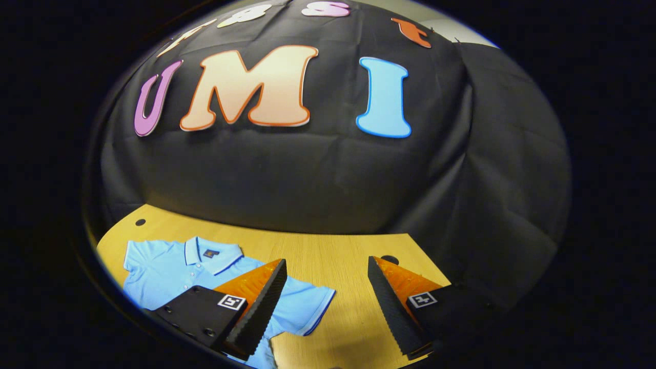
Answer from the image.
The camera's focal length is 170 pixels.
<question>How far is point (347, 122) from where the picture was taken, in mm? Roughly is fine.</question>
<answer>379 mm.</answer>
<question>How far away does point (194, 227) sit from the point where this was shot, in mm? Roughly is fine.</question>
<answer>378 mm.</answer>
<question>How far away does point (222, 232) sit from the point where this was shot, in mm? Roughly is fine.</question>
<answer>402 mm.</answer>
